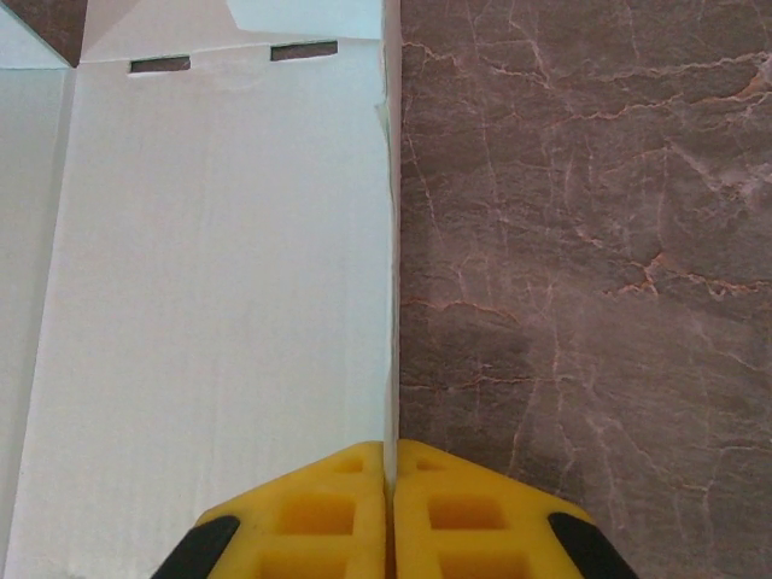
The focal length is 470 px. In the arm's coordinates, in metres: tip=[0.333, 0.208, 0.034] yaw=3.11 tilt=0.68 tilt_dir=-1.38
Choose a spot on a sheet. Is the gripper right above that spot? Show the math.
Sheet: at (217, 265)
Going straight down, the gripper lands at: (405, 451)
Offset right in the picture ~ -0.049 m
Offset up in the picture ~ 0.045 m
Picture right, in the arm's axes = (cos(yaw), sin(yaw)) = (cos(3.11), sin(3.11)) = (-1.000, 0.032)
Picture up, in the arm's axes = (-sin(yaw), cos(yaw)) = (-0.032, -1.000)
Move = offset right * picture right + offset up * picture up = -0.049 * (-1.000, 0.032) + 0.045 * (-0.032, -1.000) = (0.048, -0.047) m
New position = tip + move = (0.333, 0.208) + (0.048, -0.047) = (0.381, 0.161) m
Distance to move = sqrt(0.048**2 + (-0.047)**2) = 0.067 m
Lined up (within 0.02 m)? 0.067 >= 0.02, so no
